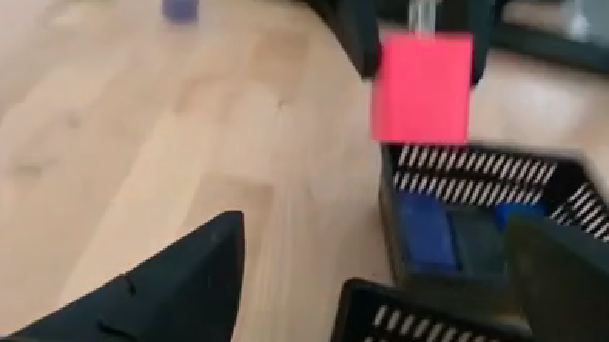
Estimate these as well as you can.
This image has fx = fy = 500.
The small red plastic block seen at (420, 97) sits 181 millimetres from the camera.
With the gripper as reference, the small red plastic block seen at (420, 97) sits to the right.
